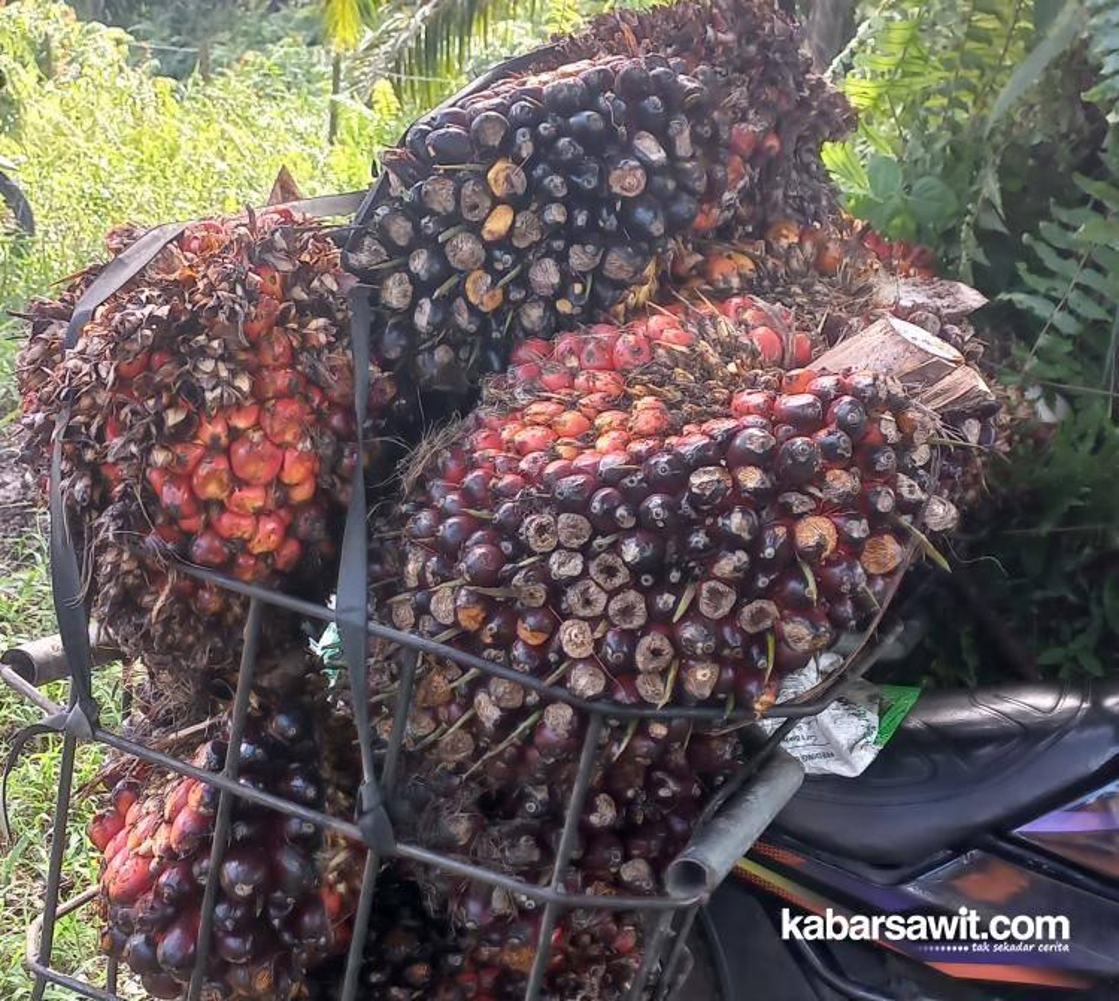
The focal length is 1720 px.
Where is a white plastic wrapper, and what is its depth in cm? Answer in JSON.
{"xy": [833, 725], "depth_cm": 137.5}
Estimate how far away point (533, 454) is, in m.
1.161
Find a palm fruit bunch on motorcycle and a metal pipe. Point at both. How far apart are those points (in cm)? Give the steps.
Palm fruit bunch on motorcycle: pixel (630, 594), depth ≈ 109.9 cm
Metal pipe: pixel (734, 828), depth ≈ 113.4 cm
Gap in the image plane ≈ 17.2 cm
Depth gap = 113.4 - 109.9 = 3.5 cm
Total distance = √(gap in the image plane² + depth gap²) = √(17.2² + 3.5²) = 17.6 cm
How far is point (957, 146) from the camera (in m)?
1.669
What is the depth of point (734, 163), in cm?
134.4
